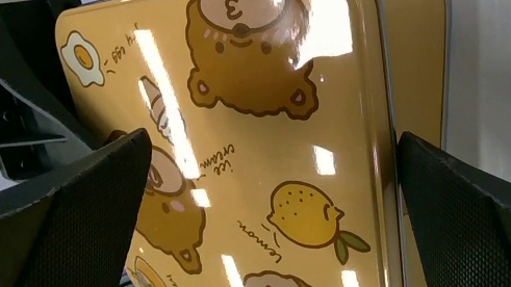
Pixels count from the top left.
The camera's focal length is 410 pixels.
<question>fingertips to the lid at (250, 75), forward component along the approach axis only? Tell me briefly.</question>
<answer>Around 0.012 m to go.</answer>
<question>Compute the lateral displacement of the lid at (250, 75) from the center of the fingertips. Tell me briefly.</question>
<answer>For the lid at (250, 75): 0.008 m left.</answer>
